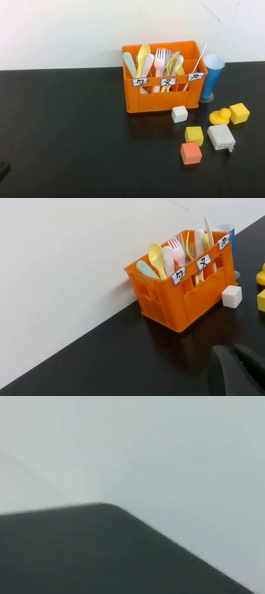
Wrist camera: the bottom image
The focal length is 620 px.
what depth is pixel (146, 489) at
A) 889 millimeters
B) 1656 millimeters
Answer: A)
Figure out whether pixel (176, 593) or pixel (106, 446) is nearer the camera.
A) pixel (106, 446)
B) pixel (176, 593)
Answer: B)
depth of pixel (224, 533)
A) 1577 millimeters
B) 797 millimeters
C) 3122 millimeters
Answer: B)
I want to know how far pixel (176, 416) is from pixel (259, 503).
A) 313 millimeters
B) 91 millimeters
C) 168 millimeters
Answer: C)
How much distance separates the camera from pixel (259, 503)?
A) 751 millimeters
B) 169 millimeters
C) 356 millimeters
Answer: A)
quick q: pixel (176, 416) under 400 millimeters from the cam?
A) Yes
B) No
Answer: B)
How far away does pixel (183, 456) sit from the point where this was shot?
A) 574 millimeters
B) 830 millimeters
Answer: B)
